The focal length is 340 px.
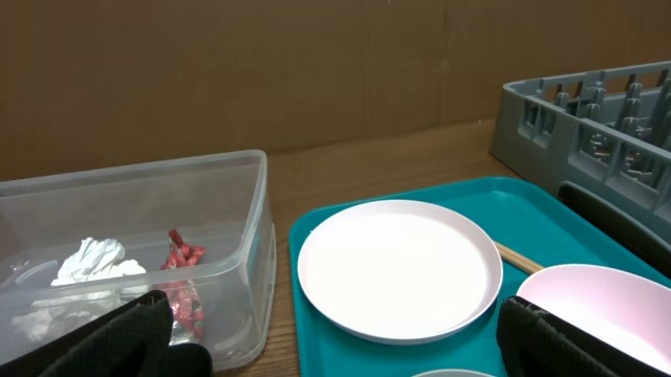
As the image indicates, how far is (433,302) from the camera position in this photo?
294mm

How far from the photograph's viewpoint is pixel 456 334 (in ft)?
0.882

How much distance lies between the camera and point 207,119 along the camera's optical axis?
0.572 m

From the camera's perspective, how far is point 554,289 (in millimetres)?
249

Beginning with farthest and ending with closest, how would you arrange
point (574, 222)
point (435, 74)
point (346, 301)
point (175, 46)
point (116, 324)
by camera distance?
point (435, 74) → point (175, 46) → point (574, 222) → point (346, 301) → point (116, 324)

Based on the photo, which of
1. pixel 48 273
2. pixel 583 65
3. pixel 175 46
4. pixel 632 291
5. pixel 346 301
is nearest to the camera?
pixel 632 291

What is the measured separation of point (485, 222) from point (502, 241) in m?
0.035

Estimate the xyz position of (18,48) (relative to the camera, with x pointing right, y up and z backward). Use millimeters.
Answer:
(-454, 201, -482)

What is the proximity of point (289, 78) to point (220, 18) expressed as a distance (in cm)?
13.2

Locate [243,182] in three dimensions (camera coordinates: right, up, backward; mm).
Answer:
(-101, 7, -372)

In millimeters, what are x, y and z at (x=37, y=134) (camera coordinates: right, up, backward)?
(-482, 88, -542)

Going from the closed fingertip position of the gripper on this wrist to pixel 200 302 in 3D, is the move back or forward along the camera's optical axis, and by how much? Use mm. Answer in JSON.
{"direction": "forward", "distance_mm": 127}

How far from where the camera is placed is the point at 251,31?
0.517 metres

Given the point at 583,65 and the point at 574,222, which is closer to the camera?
the point at 574,222

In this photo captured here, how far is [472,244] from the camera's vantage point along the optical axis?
34.0 centimetres

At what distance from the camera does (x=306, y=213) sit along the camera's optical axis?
0.411 metres

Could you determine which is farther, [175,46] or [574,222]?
[175,46]

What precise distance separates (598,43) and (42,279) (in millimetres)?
924

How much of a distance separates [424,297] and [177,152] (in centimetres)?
48.7

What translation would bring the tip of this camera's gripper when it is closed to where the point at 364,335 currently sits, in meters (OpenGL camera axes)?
(0.022, -0.077, -0.162)

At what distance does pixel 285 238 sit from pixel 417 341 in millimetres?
200

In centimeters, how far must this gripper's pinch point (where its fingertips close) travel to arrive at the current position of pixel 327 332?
20.6

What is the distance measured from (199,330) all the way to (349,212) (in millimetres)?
204

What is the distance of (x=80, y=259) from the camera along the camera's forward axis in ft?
0.966

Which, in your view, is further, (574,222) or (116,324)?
(574,222)

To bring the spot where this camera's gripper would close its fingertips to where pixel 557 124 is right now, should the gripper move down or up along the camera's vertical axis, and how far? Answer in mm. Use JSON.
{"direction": "up", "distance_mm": 109}

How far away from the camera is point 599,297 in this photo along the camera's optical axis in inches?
9.46
